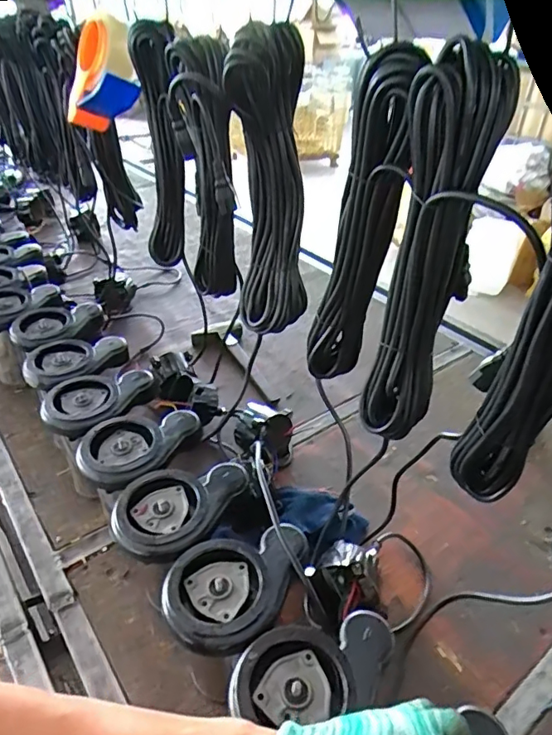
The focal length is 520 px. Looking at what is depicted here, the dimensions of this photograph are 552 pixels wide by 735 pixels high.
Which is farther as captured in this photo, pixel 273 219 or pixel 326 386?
pixel 326 386

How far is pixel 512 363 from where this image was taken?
41.1cm

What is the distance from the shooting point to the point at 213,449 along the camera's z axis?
95.7 centimetres

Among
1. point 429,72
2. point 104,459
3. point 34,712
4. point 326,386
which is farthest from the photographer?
point 326,386

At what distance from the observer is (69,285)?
4.631 ft

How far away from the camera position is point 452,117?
0.38m

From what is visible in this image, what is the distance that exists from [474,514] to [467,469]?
0.40 metres

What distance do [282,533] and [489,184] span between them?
0.88m

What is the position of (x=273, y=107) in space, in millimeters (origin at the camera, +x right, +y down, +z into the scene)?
(-2, -274, 545)

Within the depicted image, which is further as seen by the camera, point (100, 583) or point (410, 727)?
point (100, 583)

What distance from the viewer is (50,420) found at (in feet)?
2.48

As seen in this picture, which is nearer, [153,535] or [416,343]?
[416,343]

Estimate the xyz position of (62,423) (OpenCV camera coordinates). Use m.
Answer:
(-0.309, 0.081, 0.750)

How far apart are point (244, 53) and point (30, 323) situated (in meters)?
0.65

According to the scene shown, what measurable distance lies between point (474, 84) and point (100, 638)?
29.07 inches

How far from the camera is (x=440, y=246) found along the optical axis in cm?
44.2

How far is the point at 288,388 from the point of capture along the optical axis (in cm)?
110.3

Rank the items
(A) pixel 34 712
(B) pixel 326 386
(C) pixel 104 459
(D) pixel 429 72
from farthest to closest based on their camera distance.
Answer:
1. (B) pixel 326 386
2. (C) pixel 104 459
3. (D) pixel 429 72
4. (A) pixel 34 712

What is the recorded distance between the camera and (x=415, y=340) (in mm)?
497

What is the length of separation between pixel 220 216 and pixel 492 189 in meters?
0.70

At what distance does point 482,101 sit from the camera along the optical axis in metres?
0.38

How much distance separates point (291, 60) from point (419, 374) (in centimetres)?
34.4

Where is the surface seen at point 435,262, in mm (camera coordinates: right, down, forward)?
(139, -91, 451)
